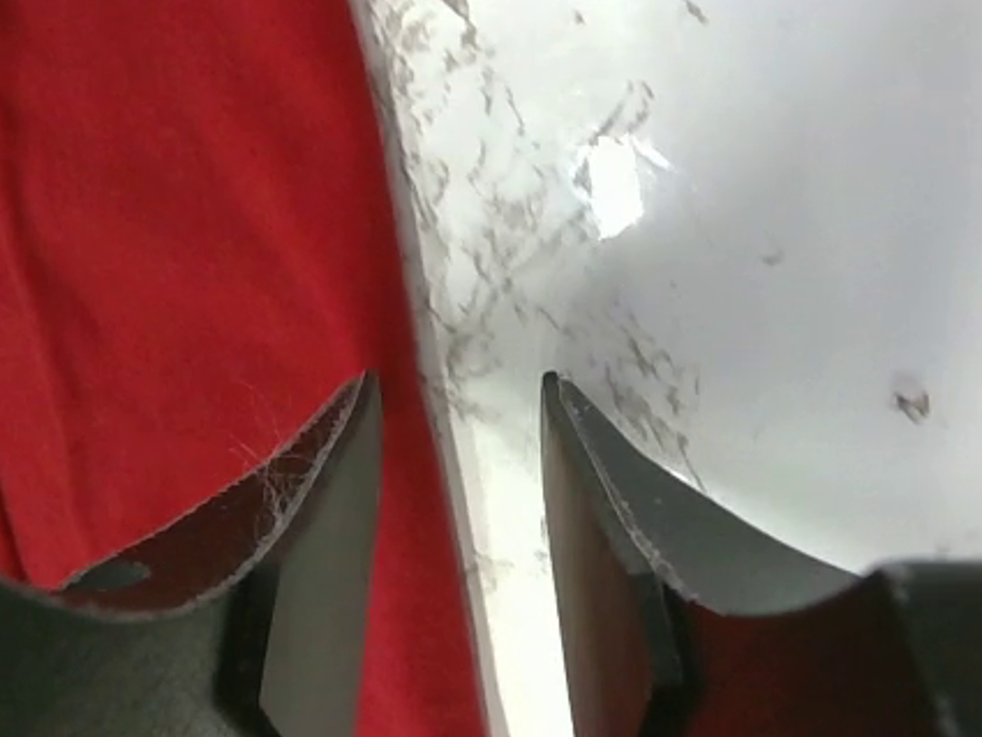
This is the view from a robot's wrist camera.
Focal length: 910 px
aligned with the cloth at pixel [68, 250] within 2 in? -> Nope
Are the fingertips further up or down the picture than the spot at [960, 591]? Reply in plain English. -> In the picture, the fingertips appear further up.
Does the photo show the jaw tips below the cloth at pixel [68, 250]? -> Yep.
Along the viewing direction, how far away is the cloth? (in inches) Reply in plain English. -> 7.6 in or so.
